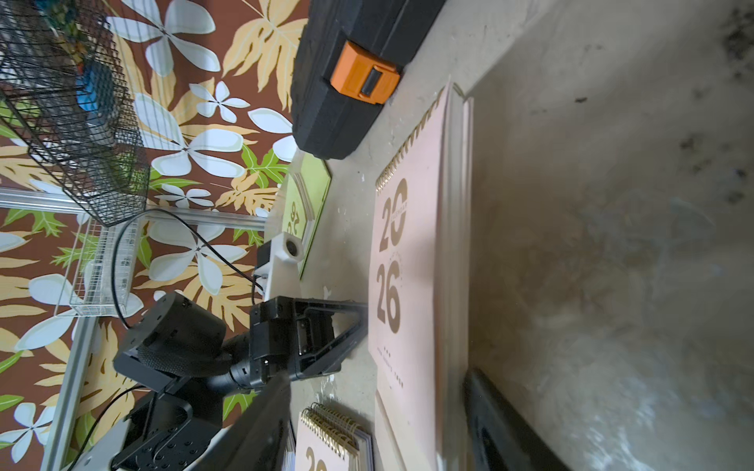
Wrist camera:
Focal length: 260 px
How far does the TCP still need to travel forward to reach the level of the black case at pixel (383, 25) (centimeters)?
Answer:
17 centimeters
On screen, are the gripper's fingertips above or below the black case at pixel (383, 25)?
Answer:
below
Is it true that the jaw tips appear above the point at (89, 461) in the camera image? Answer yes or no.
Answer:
yes
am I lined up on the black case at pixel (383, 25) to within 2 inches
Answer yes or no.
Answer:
no
